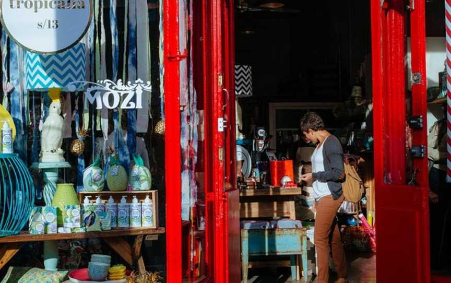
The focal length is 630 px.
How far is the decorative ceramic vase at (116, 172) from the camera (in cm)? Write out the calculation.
Edges: (115, 154), (115, 191)
Physical size: about 32.6 cm
Size in the image = 191 - 154 = 37 px
Distance from the camera = focal length * physical size / size in the image = 630 * 32.6 / 37 = 555.1 cm
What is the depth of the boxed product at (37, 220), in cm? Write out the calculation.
Edges: (36, 206), (36, 234)
Physical size: about 23.3 cm
Size in the image = 234 - 206 = 28 px
Distance from the camera = focal length * physical size / size in the image = 630 * 23.3 / 28 = 524.2 cm
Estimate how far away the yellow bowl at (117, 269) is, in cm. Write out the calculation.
Edges: (108, 270), (126, 267)
Physical size: about 15.1 cm
Size in the image = sqrt((126 - 108)^2 + (270 - 267)^2) = 18 px
Distance from the camera = focal length * physical size / size in the image = 630 * 15.1 / 18 = 528.5 cm
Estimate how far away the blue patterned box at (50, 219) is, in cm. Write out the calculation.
Edges: (49, 206), (50, 233)
Physical size: about 23.5 cm
Size in the image = sqrt((50 - 49)^2 + (233 - 206)^2) = 27 px
Distance from the camera = focal length * physical size / size in the image = 630 * 23.5 / 27 = 548.3 cm
